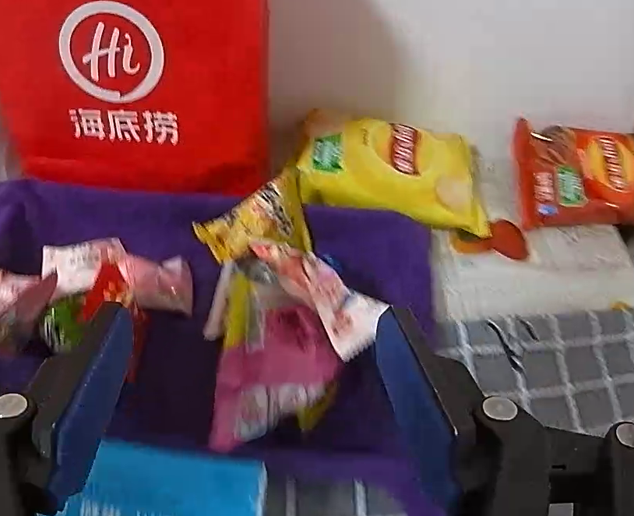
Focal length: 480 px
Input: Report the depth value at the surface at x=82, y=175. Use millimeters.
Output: 383 millimeters
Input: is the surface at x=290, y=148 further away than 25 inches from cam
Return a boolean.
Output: false
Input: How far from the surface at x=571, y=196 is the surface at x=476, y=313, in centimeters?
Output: 17.3 centimeters
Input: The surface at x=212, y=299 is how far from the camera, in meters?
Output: 0.351 meters
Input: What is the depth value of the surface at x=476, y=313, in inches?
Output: 14.6 inches
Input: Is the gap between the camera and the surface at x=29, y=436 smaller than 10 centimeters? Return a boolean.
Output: true
